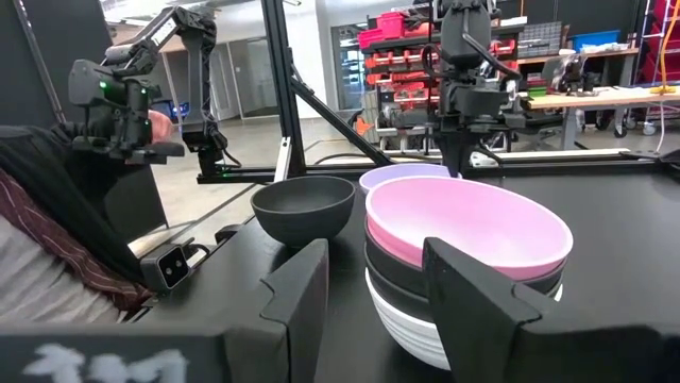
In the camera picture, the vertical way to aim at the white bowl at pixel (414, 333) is down.
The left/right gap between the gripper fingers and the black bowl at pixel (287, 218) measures eight centimetres left.
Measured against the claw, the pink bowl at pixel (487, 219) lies right.
